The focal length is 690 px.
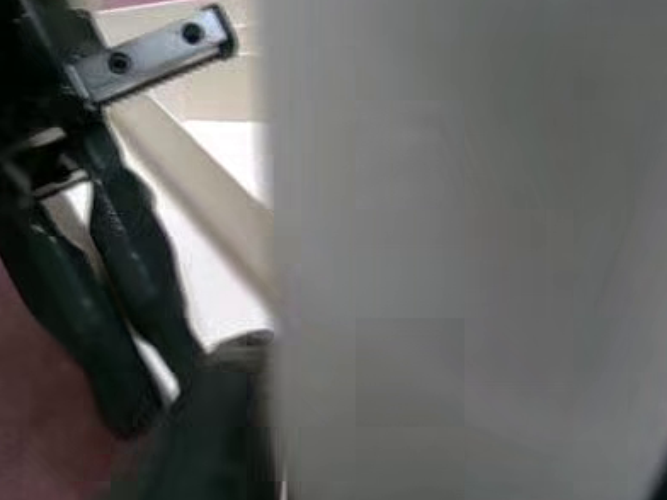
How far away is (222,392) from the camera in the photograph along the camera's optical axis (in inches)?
2.67

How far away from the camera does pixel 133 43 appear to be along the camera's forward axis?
0.164 meters

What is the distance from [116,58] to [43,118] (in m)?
0.021

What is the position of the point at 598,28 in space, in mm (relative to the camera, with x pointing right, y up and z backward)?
(20, 17, -52)

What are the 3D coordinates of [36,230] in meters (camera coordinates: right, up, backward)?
(-0.065, 0.004, -0.153)

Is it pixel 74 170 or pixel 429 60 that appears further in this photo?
pixel 74 170

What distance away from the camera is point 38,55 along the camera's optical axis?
0.490 ft

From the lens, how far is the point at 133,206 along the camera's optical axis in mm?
162

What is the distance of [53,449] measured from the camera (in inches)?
9.47

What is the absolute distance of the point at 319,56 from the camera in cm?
6.7

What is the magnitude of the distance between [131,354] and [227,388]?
94 mm

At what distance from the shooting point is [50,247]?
0.153 metres

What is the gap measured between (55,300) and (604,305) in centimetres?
12.8

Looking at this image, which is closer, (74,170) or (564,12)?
(564,12)

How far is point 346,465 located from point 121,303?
4.32 inches

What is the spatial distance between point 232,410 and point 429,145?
0.101ft

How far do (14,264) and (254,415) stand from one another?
11.2 cm

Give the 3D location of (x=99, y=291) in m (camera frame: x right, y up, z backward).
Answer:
(-0.053, -0.009, -0.156)

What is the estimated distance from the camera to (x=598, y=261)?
0.056m

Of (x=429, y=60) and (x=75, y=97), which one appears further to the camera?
(x=75, y=97)

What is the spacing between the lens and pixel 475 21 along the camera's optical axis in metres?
0.057
